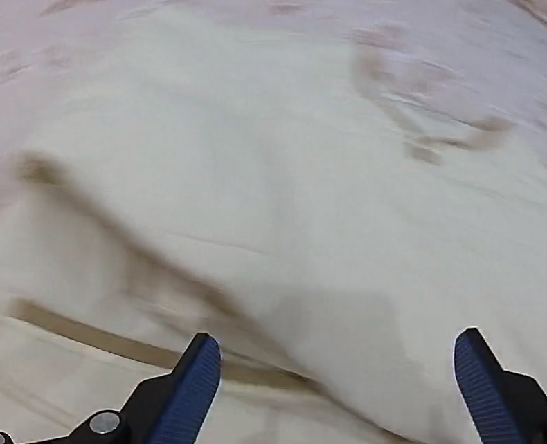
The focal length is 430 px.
distance the folded sleeve located at (x=335, y=272) and point (x=387, y=122)
Use m.
0.165
What's the range from the camera to the folded sleeve located at (x=335, y=272)? Use m.
0.246
Estimate the camera's range to point (x=491, y=294). Use m.
0.271
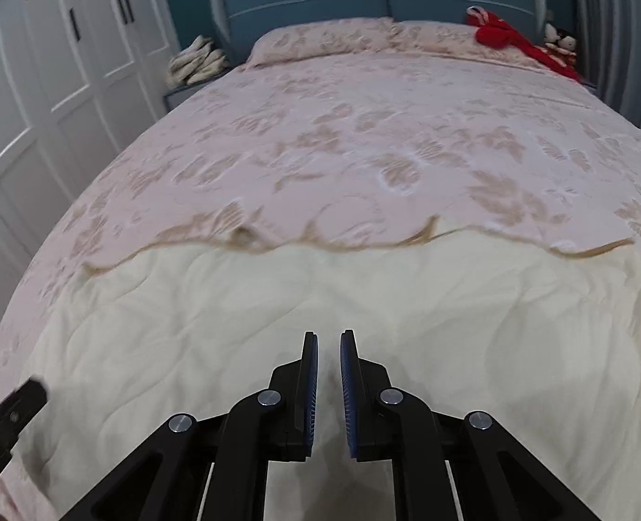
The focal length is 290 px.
distance point (x=351, y=286) and point (x=348, y=341)
Use m.
0.093
What's the range from the camera to point (x=351, y=286)? Use m.
0.201
Estimate the camera's range to point (x=348, y=341). Use m.
0.110
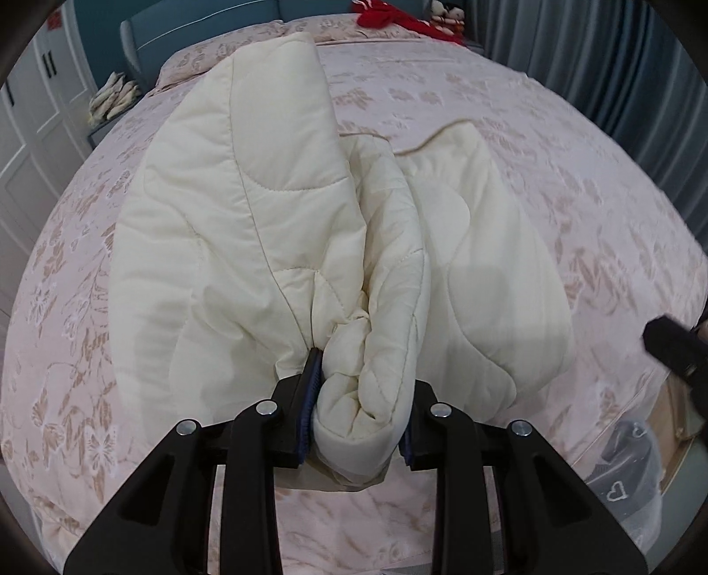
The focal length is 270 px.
distance point (x=320, y=453) and the cream quilted garment located at (x=248, y=212)
Use m.
0.103
What's the range from the camera to point (x=317, y=80)? Use m.
0.111
Estimate the camera's range to the cream quilted garment located at (x=248, y=212). Use m.
0.115
